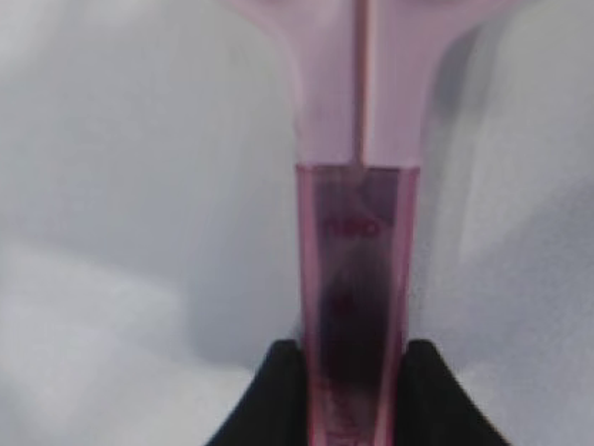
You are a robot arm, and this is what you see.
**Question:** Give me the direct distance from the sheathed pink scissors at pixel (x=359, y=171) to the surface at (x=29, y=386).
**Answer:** ~7.2cm

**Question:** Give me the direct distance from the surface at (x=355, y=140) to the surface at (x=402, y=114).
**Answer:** ~0.8cm

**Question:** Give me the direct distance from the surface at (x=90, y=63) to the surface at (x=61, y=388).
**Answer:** ~5.8cm

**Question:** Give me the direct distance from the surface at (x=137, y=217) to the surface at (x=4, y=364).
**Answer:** ~3.7cm

